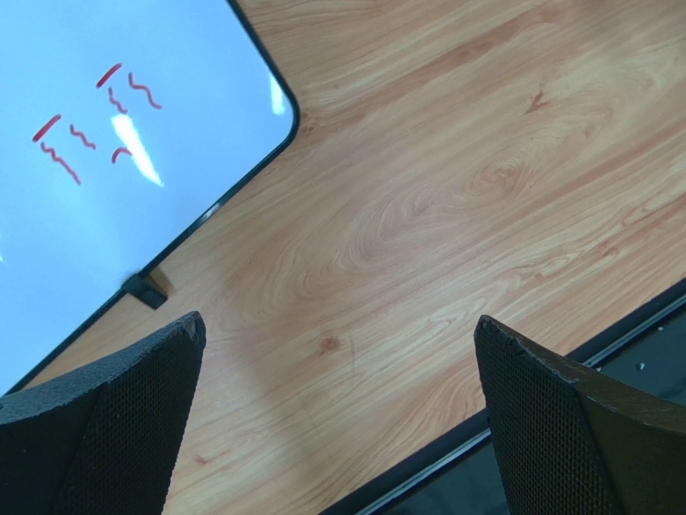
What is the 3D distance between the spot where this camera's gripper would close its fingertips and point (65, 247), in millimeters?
213

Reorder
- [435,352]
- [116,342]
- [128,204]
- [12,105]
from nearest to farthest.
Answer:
[12,105] < [128,204] < [116,342] < [435,352]

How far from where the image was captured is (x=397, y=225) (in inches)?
14.71

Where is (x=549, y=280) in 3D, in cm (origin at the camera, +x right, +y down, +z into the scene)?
(17.8, 1.9, 39.8)

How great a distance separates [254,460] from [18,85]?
29.5 centimetres

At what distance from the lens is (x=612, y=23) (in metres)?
0.399

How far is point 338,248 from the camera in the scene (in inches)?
14.43

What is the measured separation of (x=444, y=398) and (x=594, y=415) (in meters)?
0.325

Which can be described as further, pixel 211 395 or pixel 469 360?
pixel 469 360

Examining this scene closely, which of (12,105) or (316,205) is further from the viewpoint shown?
(316,205)

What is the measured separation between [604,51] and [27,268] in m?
0.469

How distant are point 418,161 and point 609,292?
0.687 ft

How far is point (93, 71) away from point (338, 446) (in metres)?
0.312

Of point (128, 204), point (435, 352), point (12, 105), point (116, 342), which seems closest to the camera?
point (12, 105)

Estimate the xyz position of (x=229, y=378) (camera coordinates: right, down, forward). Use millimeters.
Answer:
(-88, 94, 356)

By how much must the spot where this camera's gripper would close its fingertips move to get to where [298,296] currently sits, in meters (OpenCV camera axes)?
(-0.034, 0.010, 0.214)

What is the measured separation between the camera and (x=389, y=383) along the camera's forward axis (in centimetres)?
37.8

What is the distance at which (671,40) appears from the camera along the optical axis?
0.409 metres

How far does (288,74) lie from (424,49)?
112 millimetres

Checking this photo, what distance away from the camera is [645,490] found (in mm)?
64

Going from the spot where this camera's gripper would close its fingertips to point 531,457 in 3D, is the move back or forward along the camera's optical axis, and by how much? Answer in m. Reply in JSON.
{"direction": "back", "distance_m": 0.047}

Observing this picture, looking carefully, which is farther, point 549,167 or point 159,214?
point 549,167

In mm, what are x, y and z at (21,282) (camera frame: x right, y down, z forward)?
(-192, 15, 273)

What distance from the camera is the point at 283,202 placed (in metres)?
0.358

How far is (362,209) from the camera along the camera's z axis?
369 mm

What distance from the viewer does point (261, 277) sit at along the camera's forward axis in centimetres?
35.7

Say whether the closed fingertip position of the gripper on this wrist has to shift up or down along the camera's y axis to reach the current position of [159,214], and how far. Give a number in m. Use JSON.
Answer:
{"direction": "up", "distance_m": 0.048}
